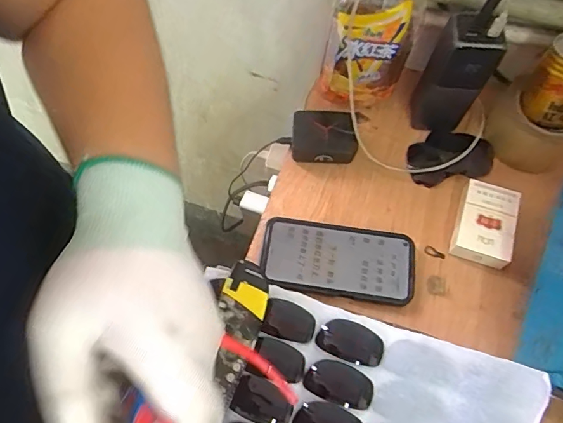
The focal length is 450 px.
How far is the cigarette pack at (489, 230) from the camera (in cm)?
49.6
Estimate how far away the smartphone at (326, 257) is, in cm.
48.8
